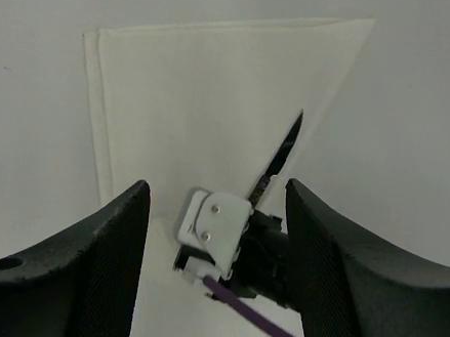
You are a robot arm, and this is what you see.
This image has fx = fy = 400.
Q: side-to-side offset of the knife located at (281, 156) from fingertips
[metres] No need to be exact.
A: right 0.10
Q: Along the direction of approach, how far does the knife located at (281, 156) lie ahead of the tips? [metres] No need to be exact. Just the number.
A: 0.23
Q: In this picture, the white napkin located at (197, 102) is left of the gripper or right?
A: left
